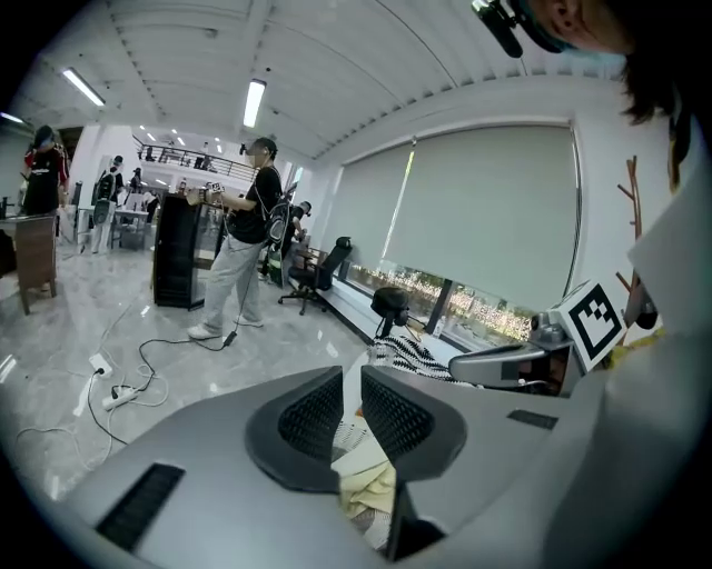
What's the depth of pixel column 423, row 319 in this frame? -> About 1618 millimetres from the camera.
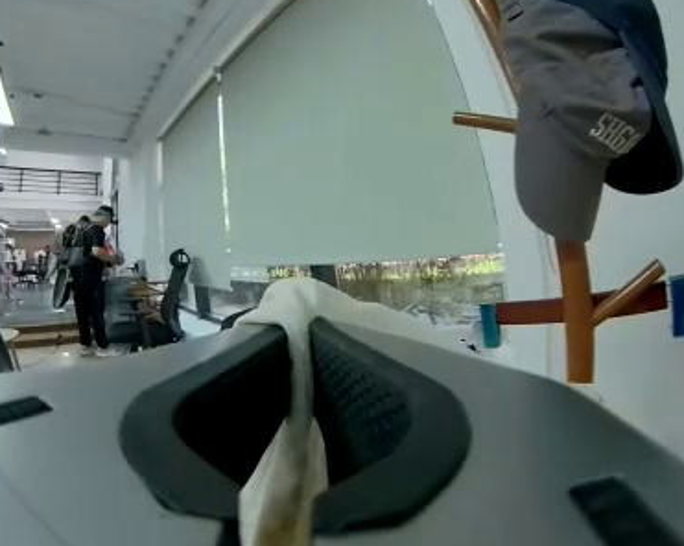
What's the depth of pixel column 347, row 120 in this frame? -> About 1131 millimetres from the camera.
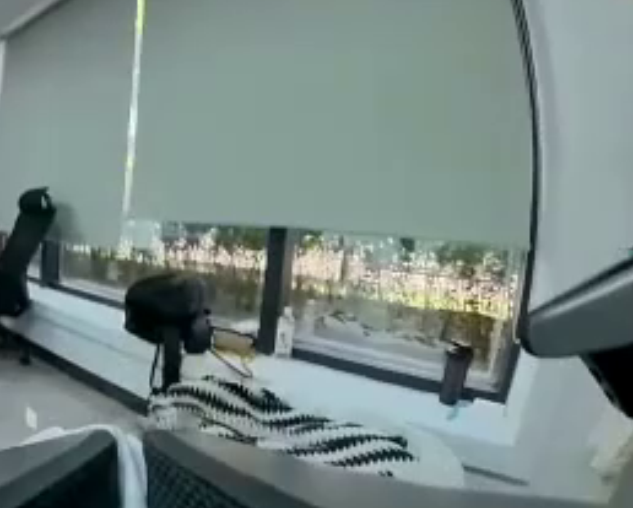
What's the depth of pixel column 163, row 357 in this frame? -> About 1383 millimetres from the camera.
